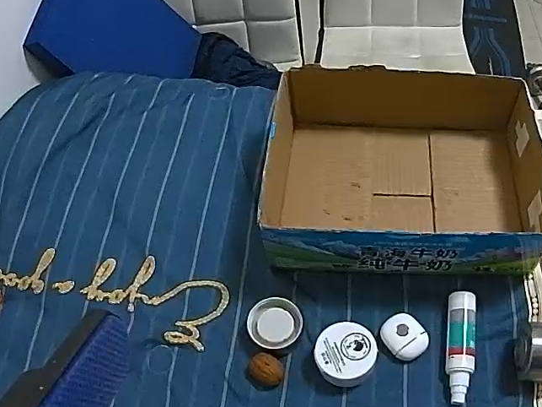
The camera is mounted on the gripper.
If you cropped inward from the left edge of this photo, which would be cut off first, the slim spray bottle at (461, 345) or the walnut? -> the walnut
If the metal cylinder at (537, 350) slid steadily leftward across the picture while the shallow round lid stayed put, would their side-to-side gap shrink at first? -> yes
Sweeping the shallow round lid closer to the slim spray bottle at (461, 345): fingers go on which side of the shallow round lid, left or right, in the camera view? -> left
Were the photo reflected across its vertical midline, where would the blue striped cloth at (135, 193) end up, left or right? -> right
With left and right reversed by mistake, which of the metal cylinder at (537, 350) or the walnut would be picked as 'the one on the right'? -> the walnut
